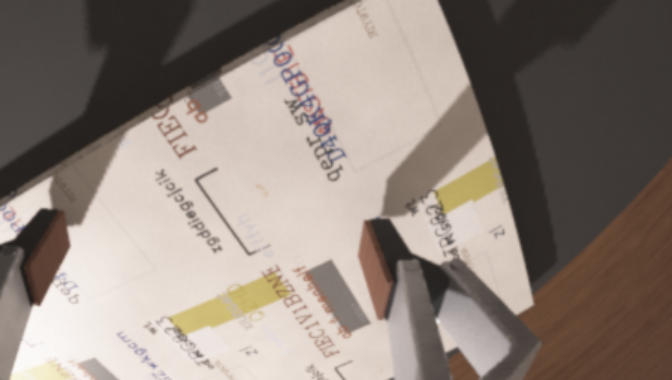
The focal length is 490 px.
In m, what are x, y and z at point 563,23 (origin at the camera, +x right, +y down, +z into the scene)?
(0.088, -0.059, 0.164)

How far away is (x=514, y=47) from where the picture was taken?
165 millimetres

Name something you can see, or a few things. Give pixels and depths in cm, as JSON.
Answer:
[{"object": "book", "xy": [264, 216], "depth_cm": 16.5}]

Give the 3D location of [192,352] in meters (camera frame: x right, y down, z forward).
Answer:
(-0.058, 0.070, 0.192)

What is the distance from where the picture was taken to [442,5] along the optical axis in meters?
0.152

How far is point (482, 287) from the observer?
0.133 metres

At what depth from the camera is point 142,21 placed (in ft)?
0.443

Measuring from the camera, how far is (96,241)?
158 mm

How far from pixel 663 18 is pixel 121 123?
22.5 cm

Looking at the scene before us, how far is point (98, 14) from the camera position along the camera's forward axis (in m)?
0.131

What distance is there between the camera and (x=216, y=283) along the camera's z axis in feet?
0.576

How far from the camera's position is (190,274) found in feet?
0.563
